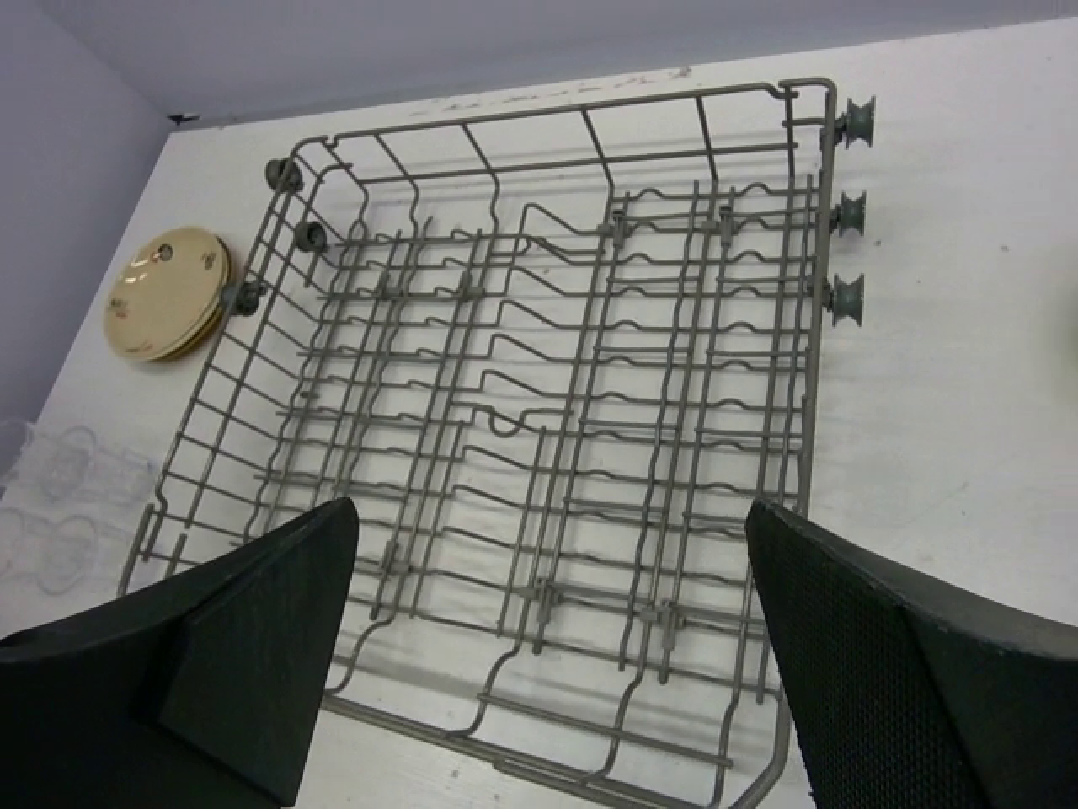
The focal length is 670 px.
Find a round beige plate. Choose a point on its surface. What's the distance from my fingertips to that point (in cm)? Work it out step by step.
Where the fingertips would meet: pixel (546, 494), depth ≈ 14.9 cm
Round beige plate: pixel (162, 299), depth ≈ 68.5 cm
Ahead = object depth - fingertip depth = 68.5 - 14.9 = 53.6 cm
Right of the fingertips ≈ -40.5 cm
Down from the fingertips ≈ -13.9 cm
Distance = √(ahead² + right² + down²) = √(53.6² + (-40.5)² + (-13.9)²) = 68.6 cm
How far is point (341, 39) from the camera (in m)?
0.675
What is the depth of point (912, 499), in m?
0.392
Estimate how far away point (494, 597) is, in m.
0.459
